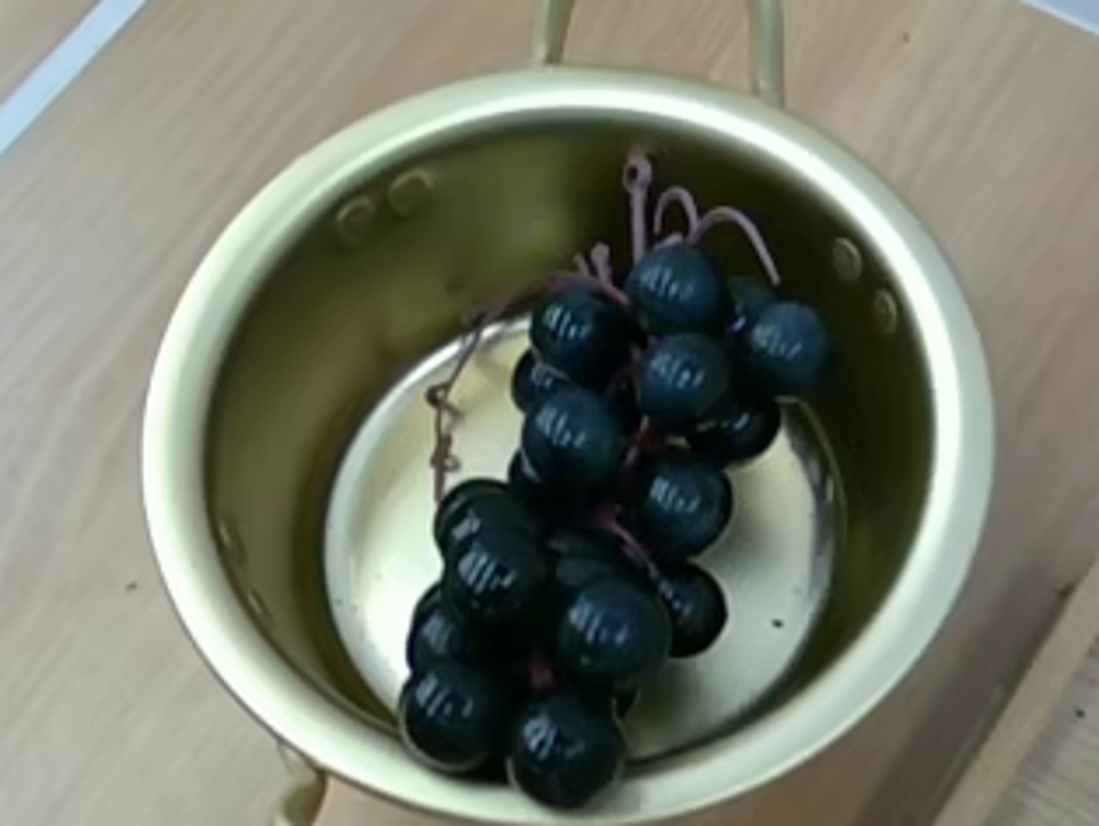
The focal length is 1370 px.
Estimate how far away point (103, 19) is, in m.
0.406
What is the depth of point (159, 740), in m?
0.323
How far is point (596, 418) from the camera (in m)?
0.274
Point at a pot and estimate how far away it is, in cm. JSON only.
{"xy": [313, 330], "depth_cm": 30.9}
